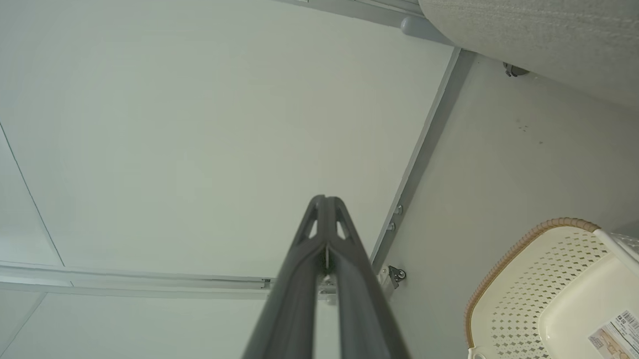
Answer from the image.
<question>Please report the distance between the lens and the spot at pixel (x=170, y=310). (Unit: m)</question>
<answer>0.886 m</answer>
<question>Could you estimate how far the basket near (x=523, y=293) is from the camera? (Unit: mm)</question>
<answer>436 mm</answer>
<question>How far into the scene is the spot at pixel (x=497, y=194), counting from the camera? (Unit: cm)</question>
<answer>60.9 cm</answer>
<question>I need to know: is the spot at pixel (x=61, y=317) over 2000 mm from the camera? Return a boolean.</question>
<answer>false</answer>
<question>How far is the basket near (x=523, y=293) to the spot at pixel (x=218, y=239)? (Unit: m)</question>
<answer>0.872 m</answer>
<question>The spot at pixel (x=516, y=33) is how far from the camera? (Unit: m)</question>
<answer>0.237 m</answer>
